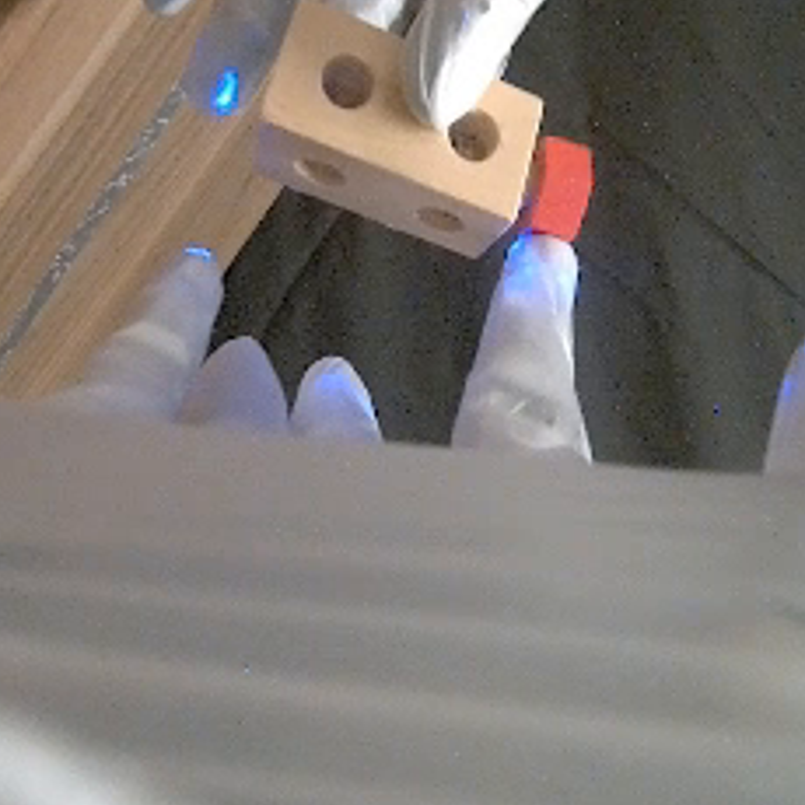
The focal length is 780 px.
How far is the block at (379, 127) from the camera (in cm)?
17.3
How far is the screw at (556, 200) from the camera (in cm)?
18.3
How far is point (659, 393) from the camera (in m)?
0.694
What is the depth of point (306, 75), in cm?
17.4
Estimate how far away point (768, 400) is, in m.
0.698
